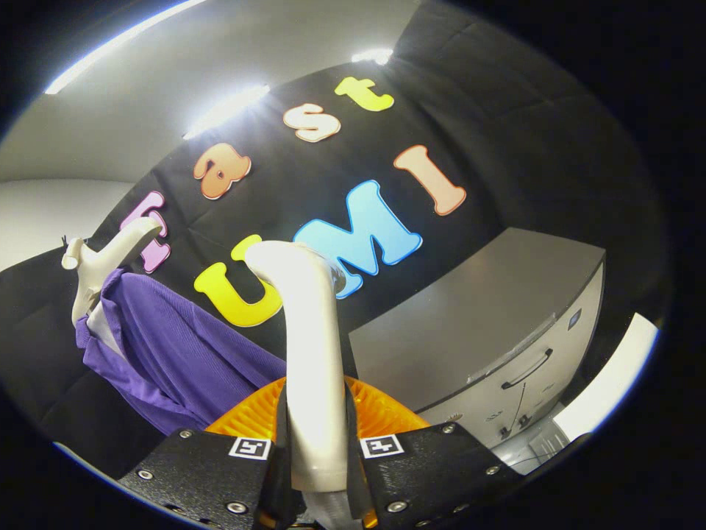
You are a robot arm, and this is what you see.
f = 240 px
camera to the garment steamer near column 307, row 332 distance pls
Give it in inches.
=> Approximately 4.7 in.
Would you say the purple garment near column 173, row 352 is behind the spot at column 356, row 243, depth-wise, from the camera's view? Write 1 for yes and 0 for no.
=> 0
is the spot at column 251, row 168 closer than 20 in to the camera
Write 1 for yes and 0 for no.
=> 0
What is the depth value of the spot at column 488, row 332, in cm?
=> Looks like 34.0 cm.
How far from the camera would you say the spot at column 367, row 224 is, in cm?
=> It's about 79.7 cm away.
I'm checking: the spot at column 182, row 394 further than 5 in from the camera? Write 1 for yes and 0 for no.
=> 1
